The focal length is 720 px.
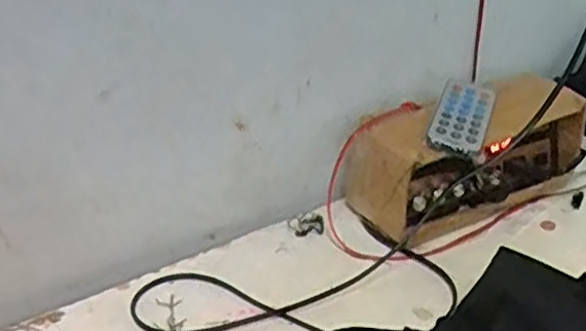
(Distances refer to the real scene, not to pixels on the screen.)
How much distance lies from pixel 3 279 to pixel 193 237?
0.134 metres

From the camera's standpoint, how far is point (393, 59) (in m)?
0.575

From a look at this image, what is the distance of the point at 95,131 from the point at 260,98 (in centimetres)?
12.4

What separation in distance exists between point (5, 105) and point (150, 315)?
162 millimetres

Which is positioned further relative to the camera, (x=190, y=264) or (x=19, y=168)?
(x=190, y=264)

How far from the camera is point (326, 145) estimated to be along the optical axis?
575 mm

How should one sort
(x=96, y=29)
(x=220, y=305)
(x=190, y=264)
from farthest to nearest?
(x=190, y=264), (x=220, y=305), (x=96, y=29)

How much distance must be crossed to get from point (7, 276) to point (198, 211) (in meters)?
0.136

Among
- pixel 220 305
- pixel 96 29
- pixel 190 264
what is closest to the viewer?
pixel 96 29

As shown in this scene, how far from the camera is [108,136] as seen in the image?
1.528ft

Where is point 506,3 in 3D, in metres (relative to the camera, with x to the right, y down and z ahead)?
(0.182, -0.138, 0.612)

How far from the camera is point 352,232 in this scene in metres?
0.551

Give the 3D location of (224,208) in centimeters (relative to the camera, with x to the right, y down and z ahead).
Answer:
(-5.1, 3.2, 53.4)

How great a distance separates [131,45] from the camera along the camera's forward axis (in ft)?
1.469

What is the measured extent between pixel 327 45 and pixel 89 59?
182mm

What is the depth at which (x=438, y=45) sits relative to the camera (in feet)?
1.942

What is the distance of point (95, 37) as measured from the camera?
43.0 cm

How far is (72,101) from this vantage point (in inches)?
17.32

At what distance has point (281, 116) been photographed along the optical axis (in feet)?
1.758

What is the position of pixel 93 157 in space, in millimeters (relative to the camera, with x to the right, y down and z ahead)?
(-129, -5, 465)

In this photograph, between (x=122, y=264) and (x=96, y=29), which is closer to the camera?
(x=96, y=29)

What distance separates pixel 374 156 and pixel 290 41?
103mm
